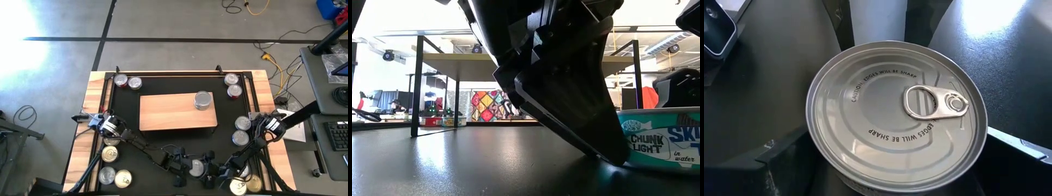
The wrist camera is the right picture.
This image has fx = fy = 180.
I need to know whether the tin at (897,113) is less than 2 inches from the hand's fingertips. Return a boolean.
true
